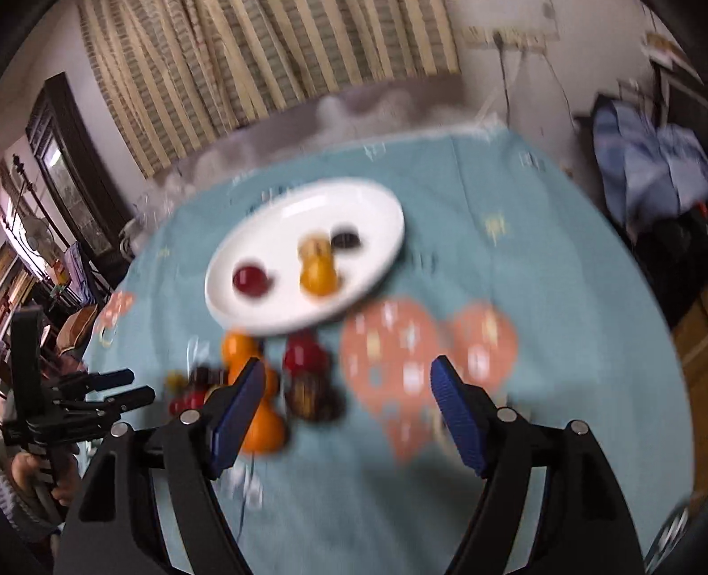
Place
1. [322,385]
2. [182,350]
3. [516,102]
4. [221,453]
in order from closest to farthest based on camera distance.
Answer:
[221,453] < [322,385] < [182,350] < [516,102]

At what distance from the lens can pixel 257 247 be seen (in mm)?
378

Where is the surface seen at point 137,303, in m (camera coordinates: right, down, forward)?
(-0.407, 0.029, 0.399)

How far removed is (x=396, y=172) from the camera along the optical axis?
0.412m

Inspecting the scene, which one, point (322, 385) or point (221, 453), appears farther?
point (322, 385)

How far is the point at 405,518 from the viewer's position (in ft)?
0.429

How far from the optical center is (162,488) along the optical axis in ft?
0.563

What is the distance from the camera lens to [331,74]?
27.42 inches

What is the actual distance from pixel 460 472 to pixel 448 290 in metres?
0.154

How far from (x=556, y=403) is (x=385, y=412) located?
13.0cm

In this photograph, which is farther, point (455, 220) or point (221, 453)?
point (455, 220)

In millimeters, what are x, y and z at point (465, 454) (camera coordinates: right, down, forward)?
(36, 53, 70)

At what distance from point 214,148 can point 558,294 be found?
1300mm

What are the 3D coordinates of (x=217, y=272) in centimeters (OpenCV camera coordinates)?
(-18.3, -2.0, 33.5)

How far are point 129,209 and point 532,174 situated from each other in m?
1.929

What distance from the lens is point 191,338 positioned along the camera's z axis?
0.989 ft

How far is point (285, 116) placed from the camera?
90.1 cm

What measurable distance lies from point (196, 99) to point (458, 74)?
3.137 feet

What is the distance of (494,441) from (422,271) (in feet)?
0.684

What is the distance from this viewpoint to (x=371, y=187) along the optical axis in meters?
0.346

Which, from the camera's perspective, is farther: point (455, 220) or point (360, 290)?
point (455, 220)

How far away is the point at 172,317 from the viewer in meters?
0.340

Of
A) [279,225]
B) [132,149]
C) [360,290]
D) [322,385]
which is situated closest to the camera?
[322,385]
